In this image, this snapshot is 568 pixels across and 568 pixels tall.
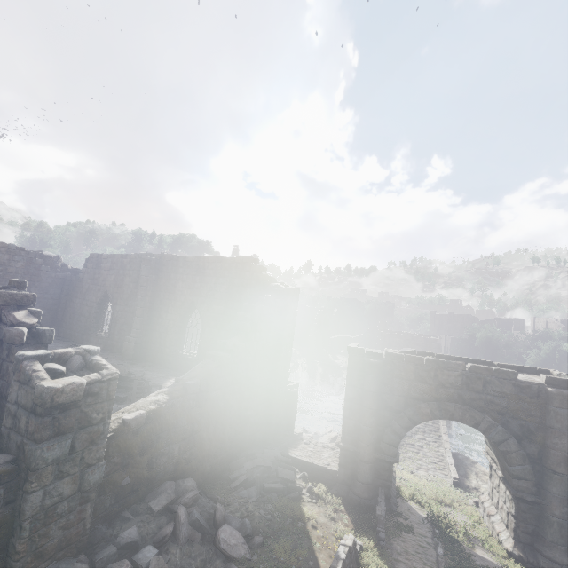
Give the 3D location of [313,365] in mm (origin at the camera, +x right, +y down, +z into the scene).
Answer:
(4410, 12045, 42125)

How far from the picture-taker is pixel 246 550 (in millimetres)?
6926

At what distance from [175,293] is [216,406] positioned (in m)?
9.52

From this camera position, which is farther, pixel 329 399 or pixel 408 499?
pixel 329 399

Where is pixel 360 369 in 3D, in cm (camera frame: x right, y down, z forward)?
(302, 337, 1118)

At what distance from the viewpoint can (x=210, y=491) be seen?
927cm

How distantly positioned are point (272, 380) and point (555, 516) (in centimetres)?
1040

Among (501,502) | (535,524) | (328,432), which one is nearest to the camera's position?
(535,524)

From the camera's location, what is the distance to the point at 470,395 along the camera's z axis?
9836 mm

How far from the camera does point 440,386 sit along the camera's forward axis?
33.4 ft

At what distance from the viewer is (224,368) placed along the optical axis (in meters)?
10.5

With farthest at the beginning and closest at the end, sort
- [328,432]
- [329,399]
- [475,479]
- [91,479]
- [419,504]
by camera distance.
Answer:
[329,399]
[328,432]
[475,479]
[419,504]
[91,479]

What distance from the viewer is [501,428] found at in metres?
9.34

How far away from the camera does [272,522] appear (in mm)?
8469

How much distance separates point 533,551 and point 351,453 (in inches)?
229

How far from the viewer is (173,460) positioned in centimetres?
849

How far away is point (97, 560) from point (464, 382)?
11.1 metres

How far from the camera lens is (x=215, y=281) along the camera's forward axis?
1638 centimetres

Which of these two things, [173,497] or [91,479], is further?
[173,497]

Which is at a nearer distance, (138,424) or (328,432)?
(138,424)

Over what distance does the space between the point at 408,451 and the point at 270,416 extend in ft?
36.3

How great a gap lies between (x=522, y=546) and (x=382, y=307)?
73594 mm

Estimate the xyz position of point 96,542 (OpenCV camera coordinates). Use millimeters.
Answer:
(-4162, 5736, 6297)
